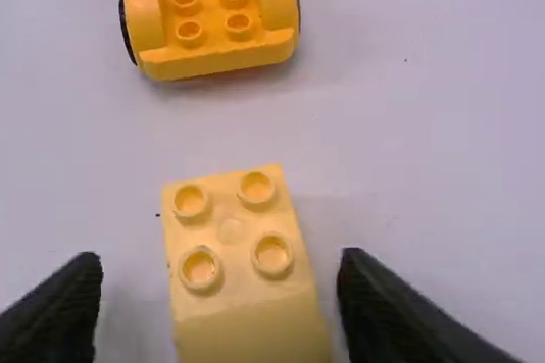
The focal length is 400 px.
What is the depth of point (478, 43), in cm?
14.4
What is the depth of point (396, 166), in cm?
12.0
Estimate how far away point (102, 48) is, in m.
0.164
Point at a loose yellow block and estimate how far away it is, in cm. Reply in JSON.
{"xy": [240, 264], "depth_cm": 8.9}
